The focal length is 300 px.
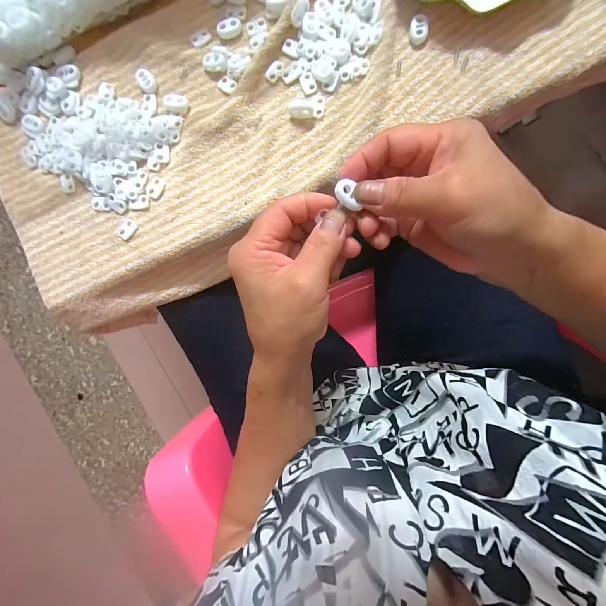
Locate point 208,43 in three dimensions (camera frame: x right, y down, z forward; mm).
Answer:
(-87, -239, 276)

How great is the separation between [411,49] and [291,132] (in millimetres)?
125

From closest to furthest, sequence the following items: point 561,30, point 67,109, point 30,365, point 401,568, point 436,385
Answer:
point 401,568 → point 436,385 → point 561,30 → point 67,109 → point 30,365

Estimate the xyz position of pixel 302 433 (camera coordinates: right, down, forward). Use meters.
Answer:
(0.000, 0.109, 0.248)

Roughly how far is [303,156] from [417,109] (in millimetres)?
106

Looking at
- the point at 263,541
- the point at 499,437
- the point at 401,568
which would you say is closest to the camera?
the point at 401,568

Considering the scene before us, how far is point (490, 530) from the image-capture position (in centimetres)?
14.1

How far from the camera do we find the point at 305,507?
187 mm

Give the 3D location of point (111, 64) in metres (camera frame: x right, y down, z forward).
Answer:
(-0.181, -0.225, 0.282)

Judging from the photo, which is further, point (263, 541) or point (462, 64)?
point (462, 64)

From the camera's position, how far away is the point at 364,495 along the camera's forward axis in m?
0.182

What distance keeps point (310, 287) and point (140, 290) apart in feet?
0.692

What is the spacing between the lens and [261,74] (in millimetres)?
268

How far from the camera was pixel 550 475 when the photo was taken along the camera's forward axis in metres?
0.145

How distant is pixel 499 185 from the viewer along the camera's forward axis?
149 mm

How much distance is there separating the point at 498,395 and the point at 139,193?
1.092 feet

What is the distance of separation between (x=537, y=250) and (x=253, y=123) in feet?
0.797

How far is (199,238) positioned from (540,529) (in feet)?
0.965

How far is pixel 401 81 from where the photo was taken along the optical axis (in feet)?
0.857

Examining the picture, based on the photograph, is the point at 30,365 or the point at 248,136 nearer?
the point at 248,136

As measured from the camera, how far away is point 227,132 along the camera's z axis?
0.271 meters

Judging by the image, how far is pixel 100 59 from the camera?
285 mm

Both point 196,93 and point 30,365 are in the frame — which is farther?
point 30,365
